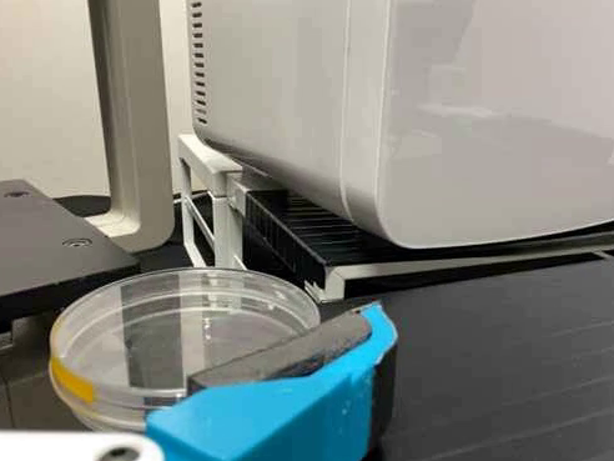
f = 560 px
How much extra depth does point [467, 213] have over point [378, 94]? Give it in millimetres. approximately 41 millimeters
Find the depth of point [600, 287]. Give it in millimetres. approximately 279 millimeters
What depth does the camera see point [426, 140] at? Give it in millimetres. approximately 282 millimeters
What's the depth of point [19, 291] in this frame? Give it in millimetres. approximately 210 millimeters
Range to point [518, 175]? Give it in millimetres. approximately 317 millimeters
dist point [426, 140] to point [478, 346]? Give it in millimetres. approximately 110 millimeters
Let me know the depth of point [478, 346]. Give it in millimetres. approximately 219 millimeters
